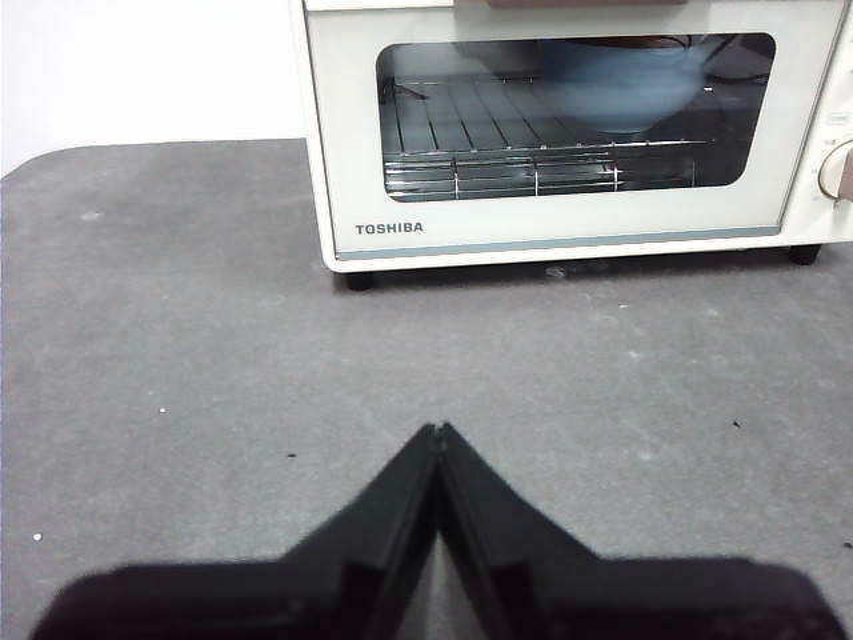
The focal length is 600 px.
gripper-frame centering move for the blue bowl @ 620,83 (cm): right: 9.8 / up: 7.6
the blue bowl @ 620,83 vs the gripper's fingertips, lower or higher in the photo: higher
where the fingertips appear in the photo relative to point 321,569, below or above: above
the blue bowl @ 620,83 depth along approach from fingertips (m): 0.248
